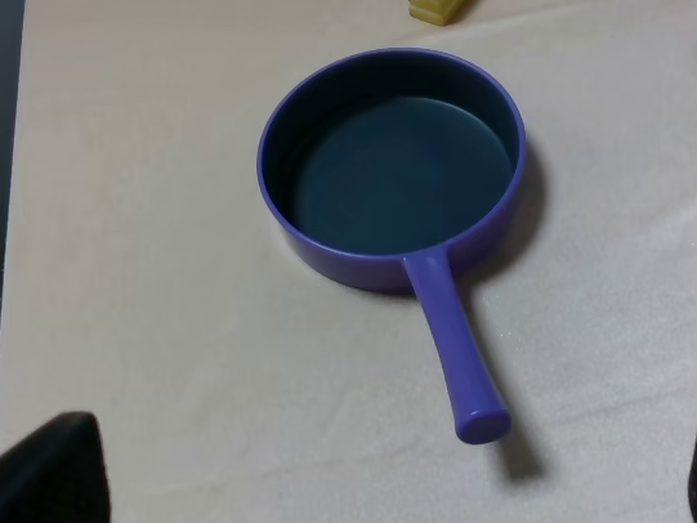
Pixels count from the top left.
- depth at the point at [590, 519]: 0.340 meters
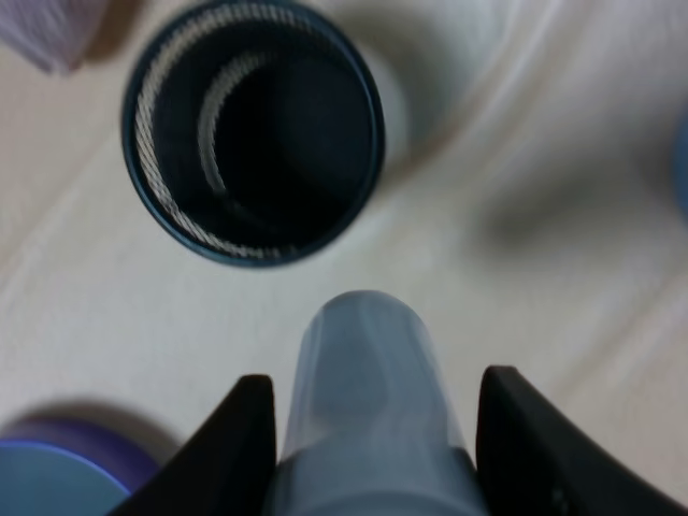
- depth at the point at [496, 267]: 0.317 meters
